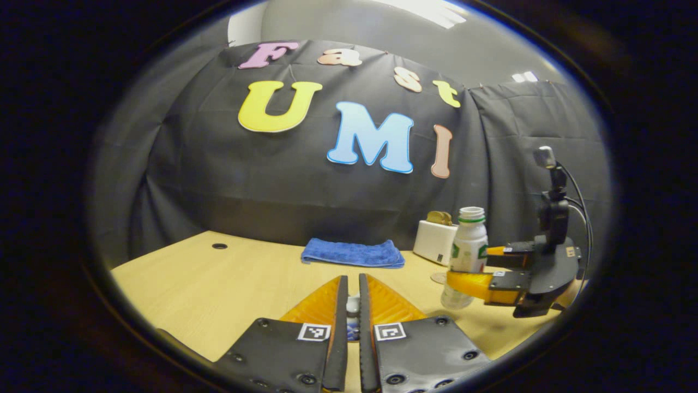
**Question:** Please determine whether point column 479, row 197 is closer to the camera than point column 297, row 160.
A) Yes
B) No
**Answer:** B

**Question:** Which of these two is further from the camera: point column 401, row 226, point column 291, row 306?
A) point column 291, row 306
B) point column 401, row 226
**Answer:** B

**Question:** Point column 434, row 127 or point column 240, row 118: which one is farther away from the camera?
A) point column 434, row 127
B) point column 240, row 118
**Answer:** A

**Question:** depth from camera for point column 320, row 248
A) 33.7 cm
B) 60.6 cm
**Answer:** B

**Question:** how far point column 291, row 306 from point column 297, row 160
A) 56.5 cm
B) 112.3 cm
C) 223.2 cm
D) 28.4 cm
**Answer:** A

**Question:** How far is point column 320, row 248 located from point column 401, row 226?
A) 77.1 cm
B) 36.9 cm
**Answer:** B

